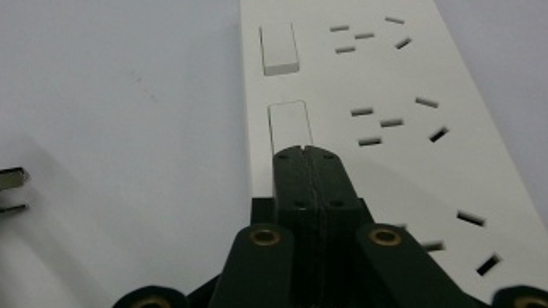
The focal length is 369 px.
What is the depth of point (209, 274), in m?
0.132
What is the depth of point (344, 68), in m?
0.142
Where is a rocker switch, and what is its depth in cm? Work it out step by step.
Position in the image: (291, 124)
Opposite edges: (269, 129), (306, 123)
Span in pixels = sqrt((306 - 269)**2 + (129 - 123)**2) = 37 px
True span ~ 1.3 cm
Distance from the camera = focal length * true span / span in pixels = 369 * 1.3 / 37 = 13.0 cm
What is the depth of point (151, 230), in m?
0.143
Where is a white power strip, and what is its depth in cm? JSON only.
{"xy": [386, 95], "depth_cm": 13.4}
